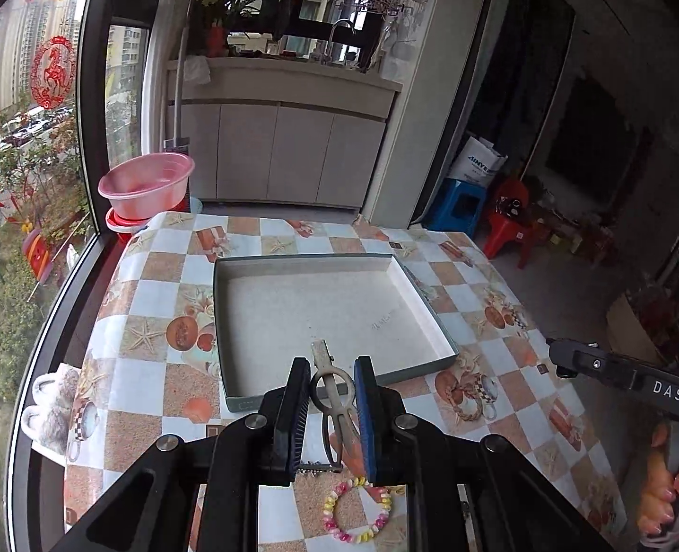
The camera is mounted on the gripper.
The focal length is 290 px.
**I'd like the distance from the camera to the spot at pixel (354,537). No need to be exact.**
188 mm

**I'd like the distance from the camera to the spot at pixel (147,412). No need to be exact.**
226 mm

**I'd like the distance from the camera to the spot at pixel (455,119). No need to be exact.**
1318 mm

**I'd like the distance from the camera to the spot at pixel (291,192). No need to be exact.**
1616 mm

